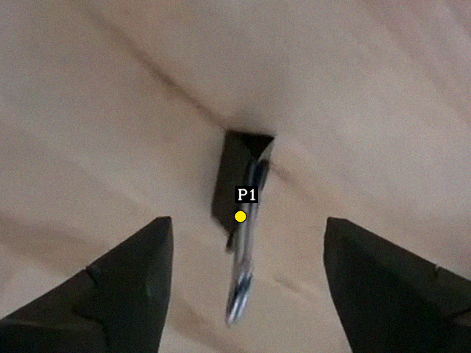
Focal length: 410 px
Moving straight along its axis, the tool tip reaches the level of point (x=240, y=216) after 25 millimetres.
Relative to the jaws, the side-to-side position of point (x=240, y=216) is 3 millimetres to the left.
